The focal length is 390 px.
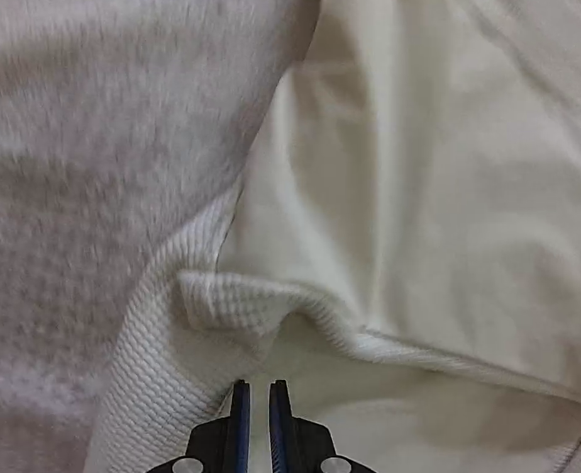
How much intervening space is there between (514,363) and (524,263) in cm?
4.4

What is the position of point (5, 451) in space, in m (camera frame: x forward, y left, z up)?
(0.123, 0.134, -0.096)

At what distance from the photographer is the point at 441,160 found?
14.2 centimetres

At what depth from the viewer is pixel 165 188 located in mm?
134

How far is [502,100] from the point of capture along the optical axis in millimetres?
151

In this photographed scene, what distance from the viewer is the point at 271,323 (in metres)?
0.112

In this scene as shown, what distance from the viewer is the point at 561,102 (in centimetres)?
15.9

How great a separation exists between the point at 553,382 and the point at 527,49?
6.60 inches

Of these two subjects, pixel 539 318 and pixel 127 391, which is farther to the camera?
pixel 539 318

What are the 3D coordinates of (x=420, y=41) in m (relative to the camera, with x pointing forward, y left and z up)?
(0.143, -0.056, 0.084)

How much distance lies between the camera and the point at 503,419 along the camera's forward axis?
143mm

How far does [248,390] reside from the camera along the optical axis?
107 mm

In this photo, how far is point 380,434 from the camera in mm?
131

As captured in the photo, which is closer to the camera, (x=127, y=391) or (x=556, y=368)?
(x=127, y=391)

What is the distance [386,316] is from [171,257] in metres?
0.077

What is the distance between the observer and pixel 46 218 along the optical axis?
0.424 feet

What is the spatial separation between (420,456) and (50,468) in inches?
6.51

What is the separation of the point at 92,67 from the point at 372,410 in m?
0.173

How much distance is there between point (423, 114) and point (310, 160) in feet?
0.172

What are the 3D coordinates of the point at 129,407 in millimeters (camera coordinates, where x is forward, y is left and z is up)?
(103, 50, -52)
